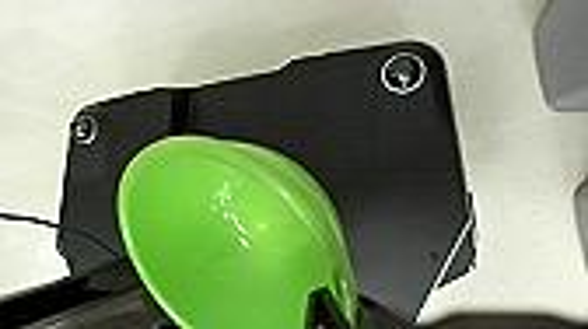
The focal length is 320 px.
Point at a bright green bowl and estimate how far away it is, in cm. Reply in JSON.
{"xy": [232, 229], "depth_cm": 17.7}
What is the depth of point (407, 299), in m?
0.37
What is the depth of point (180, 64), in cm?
86.0
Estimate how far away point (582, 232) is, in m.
0.57
